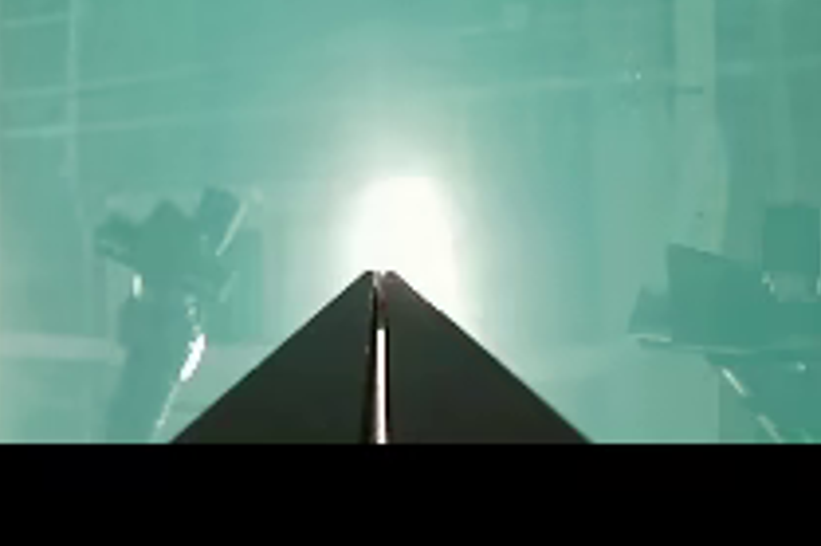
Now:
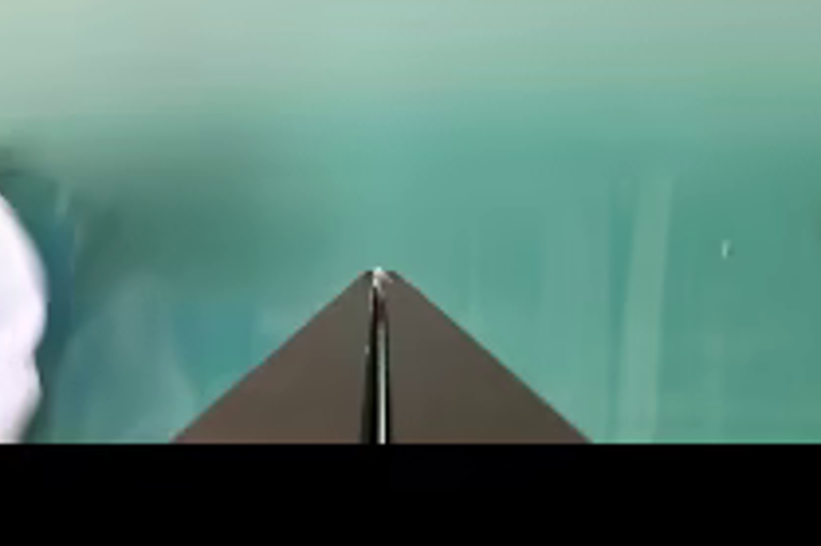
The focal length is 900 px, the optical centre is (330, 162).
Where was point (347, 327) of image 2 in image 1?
on the gripper
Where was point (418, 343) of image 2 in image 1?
on the gripper
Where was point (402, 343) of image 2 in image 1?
on the gripper
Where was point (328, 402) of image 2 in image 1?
on the gripper
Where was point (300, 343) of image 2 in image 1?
on the gripper
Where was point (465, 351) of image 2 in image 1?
on the gripper
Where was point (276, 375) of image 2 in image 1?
on the gripper
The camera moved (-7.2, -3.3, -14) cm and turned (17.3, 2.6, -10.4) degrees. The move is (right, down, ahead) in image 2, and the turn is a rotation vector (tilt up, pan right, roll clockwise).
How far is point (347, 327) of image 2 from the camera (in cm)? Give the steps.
Same point in image 1: it moves with the camera, so can't triangulate
Estimated depth ≈ 13.9 cm
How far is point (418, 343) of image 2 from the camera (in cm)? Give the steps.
Same point in image 1: it moves with the camera, so can't triangulate
Estimated depth ≈ 13.2 cm
